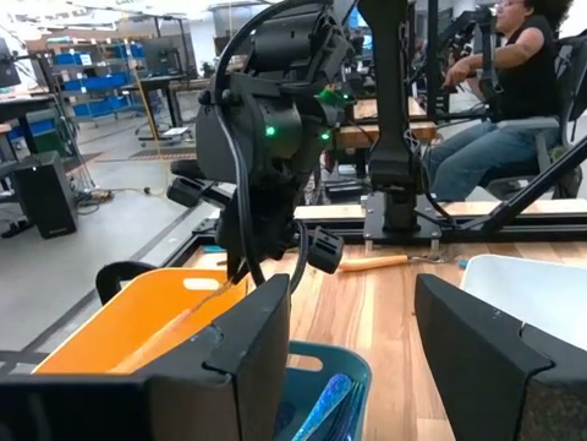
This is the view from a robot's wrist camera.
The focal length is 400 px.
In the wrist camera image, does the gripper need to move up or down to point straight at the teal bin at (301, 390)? down
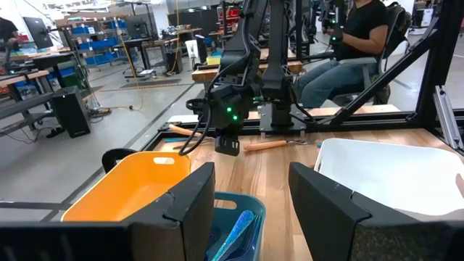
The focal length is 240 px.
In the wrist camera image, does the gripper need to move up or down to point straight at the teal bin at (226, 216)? down
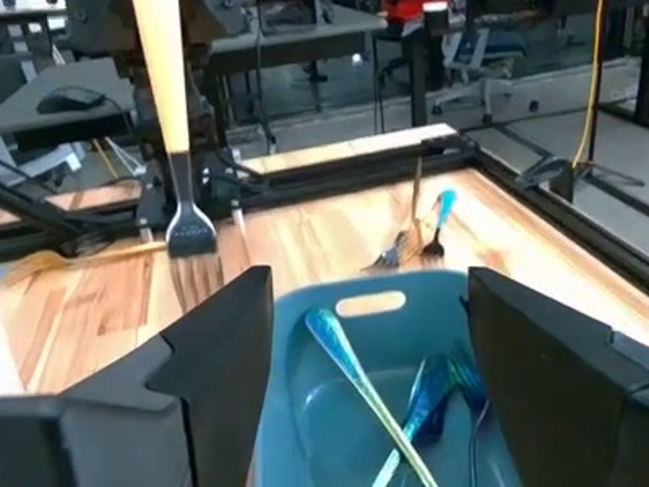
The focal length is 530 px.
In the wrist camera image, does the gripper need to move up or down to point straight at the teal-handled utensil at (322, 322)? down
